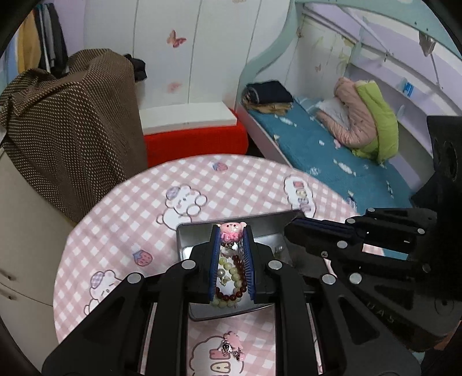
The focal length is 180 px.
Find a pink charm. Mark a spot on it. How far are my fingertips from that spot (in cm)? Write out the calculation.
Where the fingertips would meet: at (231, 232), depth ≈ 13.1 cm
Pink charm: at (231, 230), depth ≈ 12.6 cm
Ahead = object depth - fingertip depth = 12.6 - 13.1 = -0.5 cm
Right of the fingertips ≈ 0.0 cm
Down from the fingertips ≈ -0.3 cm
Total distance = √(ahead² + right² + down²) = √((-0.5)² + 0.0² + (-0.3)²) = 0.6 cm
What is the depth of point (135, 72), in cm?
72.4
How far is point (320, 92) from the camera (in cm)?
141.3
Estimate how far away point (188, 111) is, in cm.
108.2
